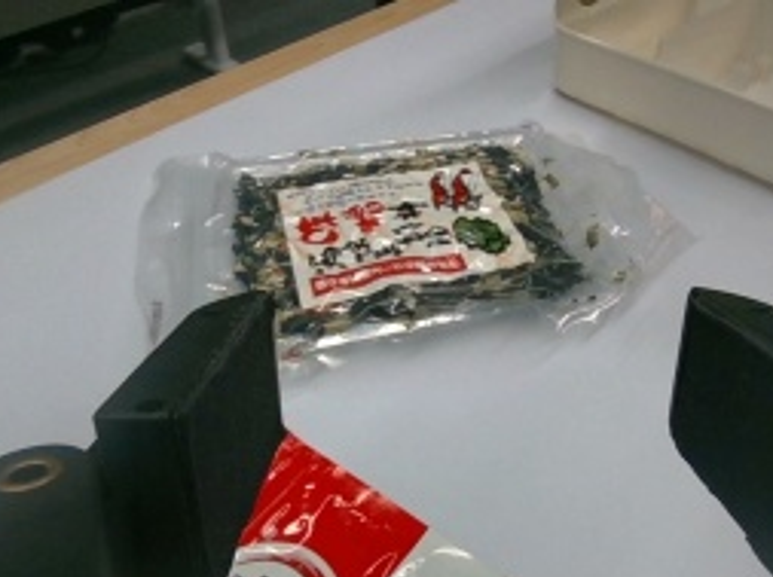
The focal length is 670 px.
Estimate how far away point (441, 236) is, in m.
0.35
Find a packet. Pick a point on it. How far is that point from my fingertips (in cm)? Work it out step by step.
Where the fingertips would meet: at (465, 338), depth ≈ 10.8 cm
Packet: at (398, 236), depth ≈ 34.8 cm
Forward = object depth − fingertip depth = 34.8 − 10.8 = 24.0 cm
Right of the fingertips ≈ -2.4 cm
Down from the fingertips ≈ -6.4 cm
Straight-line distance = √(forward² + right² + down²) = √(24.0² + (-2.4)² + (-6.4)²) = 25.0 cm
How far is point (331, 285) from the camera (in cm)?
32.4
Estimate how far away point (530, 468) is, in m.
0.28
